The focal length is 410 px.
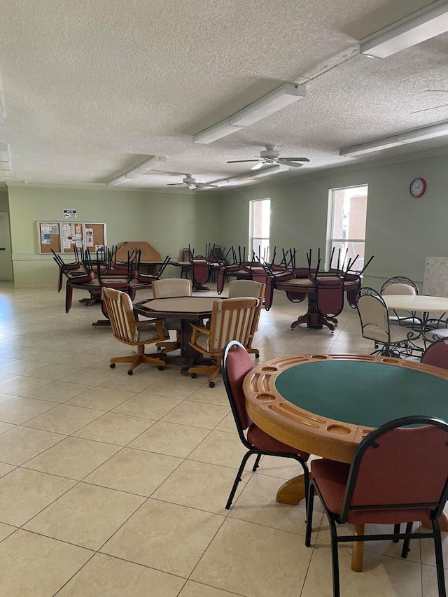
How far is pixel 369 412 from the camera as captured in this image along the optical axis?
1.72 metres

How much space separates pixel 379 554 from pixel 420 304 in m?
2.94

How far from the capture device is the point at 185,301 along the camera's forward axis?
465 cm

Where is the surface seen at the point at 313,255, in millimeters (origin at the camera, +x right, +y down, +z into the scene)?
(2009, -969, 9234)

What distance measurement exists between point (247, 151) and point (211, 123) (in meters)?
1.84

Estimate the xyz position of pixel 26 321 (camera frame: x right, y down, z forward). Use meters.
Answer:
(-3.24, 0.38, 6.79)

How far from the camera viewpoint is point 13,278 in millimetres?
11773

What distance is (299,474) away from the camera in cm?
246

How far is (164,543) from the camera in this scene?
1.89 metres

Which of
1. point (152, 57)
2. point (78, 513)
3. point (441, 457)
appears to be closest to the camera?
point (441, 457)

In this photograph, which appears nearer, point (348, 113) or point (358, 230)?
point (348, 113)

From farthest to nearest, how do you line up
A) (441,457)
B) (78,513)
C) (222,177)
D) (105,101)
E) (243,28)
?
(222,177) → (105,101) → (243,28) → (78,513) → (441,457)

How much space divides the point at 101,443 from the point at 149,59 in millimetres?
2822

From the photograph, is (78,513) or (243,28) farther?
(243,28)

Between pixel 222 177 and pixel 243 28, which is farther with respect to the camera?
pixel 222 177

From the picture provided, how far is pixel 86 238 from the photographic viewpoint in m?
11.4

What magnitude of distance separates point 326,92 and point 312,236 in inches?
214

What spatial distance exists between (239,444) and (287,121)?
3.85m

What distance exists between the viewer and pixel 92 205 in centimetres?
1134

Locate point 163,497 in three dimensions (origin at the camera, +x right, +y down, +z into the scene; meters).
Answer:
(-0.32, 1.06, 2.21)

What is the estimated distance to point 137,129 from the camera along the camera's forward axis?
17.4 ft

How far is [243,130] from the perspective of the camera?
5414 mm

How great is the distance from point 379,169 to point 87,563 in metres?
7.40
